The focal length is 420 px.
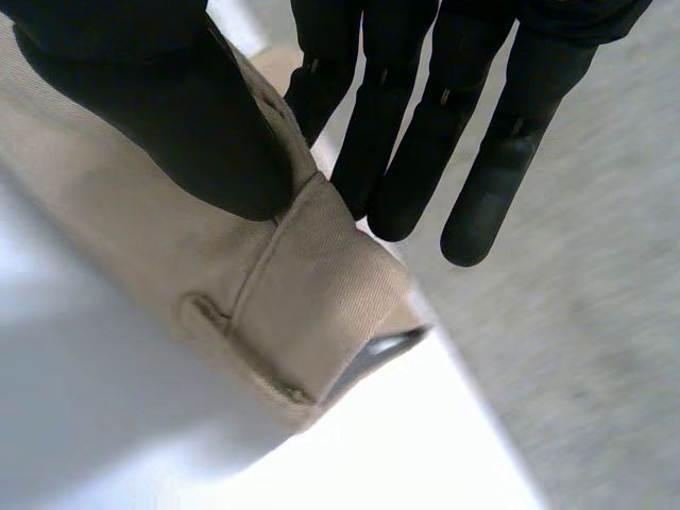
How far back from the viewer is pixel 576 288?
487 mm

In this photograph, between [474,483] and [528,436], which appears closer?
[474,483]

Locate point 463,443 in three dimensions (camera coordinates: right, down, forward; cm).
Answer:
(11.9, 17.9, 38.9)

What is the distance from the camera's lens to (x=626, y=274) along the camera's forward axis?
464 millimetres

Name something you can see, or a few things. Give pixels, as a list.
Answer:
- cloth [299, 299]

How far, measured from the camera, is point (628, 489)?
46.9 cm

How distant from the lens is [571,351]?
0.49 metres

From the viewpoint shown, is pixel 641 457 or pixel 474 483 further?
pixel 641 457

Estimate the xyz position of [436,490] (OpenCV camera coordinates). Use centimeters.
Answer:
(7.3, 17.5, 30.4)

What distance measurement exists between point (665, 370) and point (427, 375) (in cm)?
27.2

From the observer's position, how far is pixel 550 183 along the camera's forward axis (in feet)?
1.62

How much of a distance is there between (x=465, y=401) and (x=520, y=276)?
166mm

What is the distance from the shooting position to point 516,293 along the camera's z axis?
0.52 m

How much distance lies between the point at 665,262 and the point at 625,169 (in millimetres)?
110

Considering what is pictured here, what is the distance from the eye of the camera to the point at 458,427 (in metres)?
0.40

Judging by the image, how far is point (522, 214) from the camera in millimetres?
510

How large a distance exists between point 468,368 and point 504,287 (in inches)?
4.50
